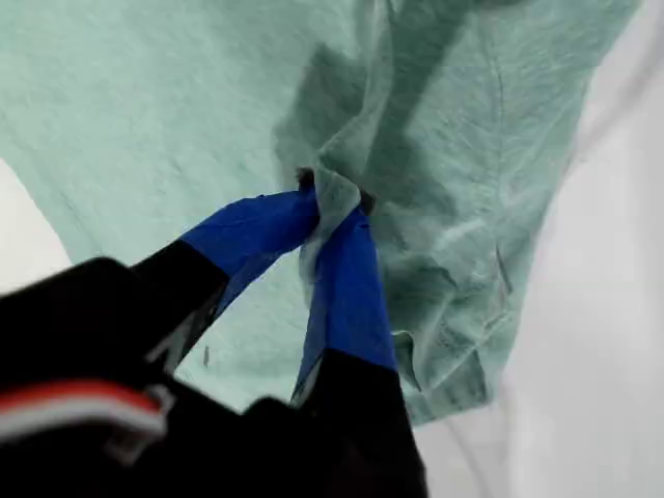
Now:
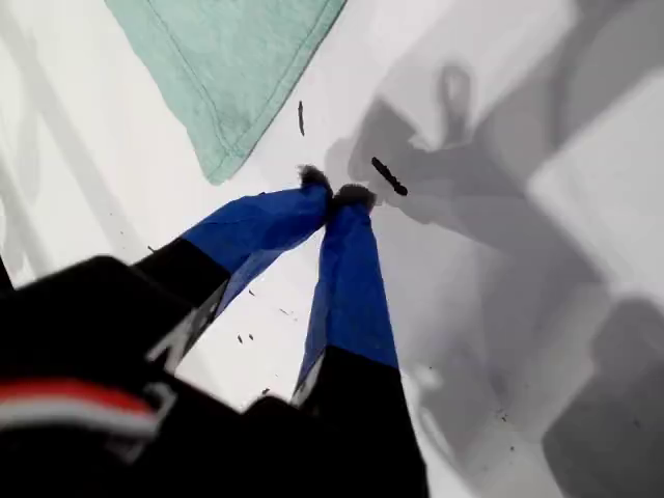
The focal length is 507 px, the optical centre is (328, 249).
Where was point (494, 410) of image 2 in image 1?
out of view
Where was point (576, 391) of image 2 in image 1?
out of view
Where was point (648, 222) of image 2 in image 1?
out of view
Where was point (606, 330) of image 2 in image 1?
out of view
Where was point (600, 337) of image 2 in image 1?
out of view
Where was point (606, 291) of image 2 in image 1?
out of view
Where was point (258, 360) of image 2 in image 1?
out of view
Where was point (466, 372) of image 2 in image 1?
out of view
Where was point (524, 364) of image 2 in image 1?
out of view
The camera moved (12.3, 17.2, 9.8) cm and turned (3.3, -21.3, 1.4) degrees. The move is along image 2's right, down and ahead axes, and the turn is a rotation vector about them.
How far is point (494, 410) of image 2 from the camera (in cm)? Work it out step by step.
In image 1: out of view, so can't triangulate
Estimated depth ~ 16.9 cm
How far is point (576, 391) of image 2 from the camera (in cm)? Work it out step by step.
In image 1: out of view, so can't triangulate
Estimated depth ~ 14.7 cm
